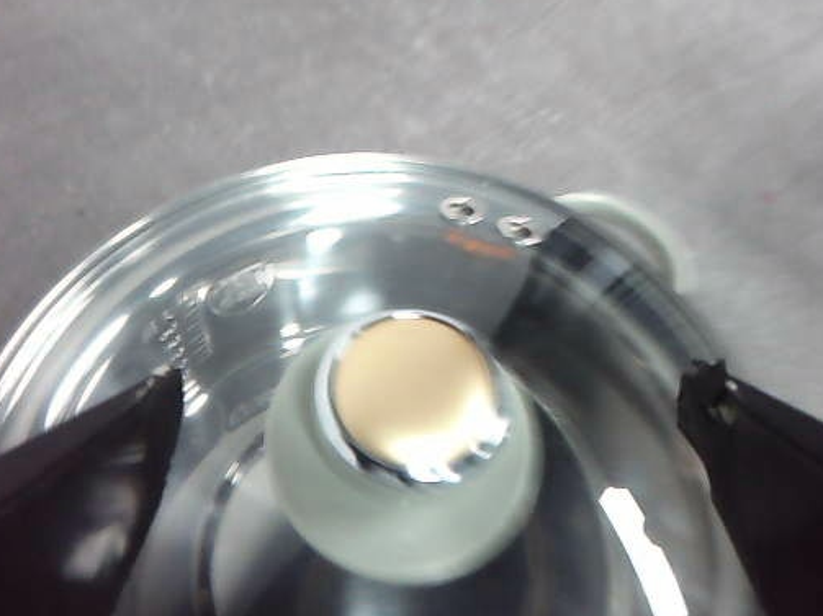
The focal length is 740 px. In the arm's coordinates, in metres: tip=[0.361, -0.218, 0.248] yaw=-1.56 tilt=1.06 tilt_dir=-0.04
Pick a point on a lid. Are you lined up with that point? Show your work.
Lid: pixel (432, 368)
Where the gripper would land, going straight down: (415, 493)
Gap right in the picture ≈ 0.003 m
Gap up in the picture ≈ 0.029 m
Picture right, in the arm's axes = (cos(yaw), sin(yaw)) = (cos(-1.56), sin(-1.56)) = (0.011, -1.000)
Picture up, in the arm's axes = (-sin(yaw), cos(yaw)) = (1.000, 0.011)
Move = gap right * picture right + gap up * picture up = 0.003 * (0.011, -1.000) + 0.029 * (1.000, 0.011) = (0.029, -0.003) m
Target = tip + move = (0.361, -0.218) + (0.029, -0.003) = (0.390, -0.221) m
Distance to move = sqrt(0.029^2 + (-0.003)^2) = 0.029 m
Lined up (within 0.02 m)? 0.029 >= 0.02, so no
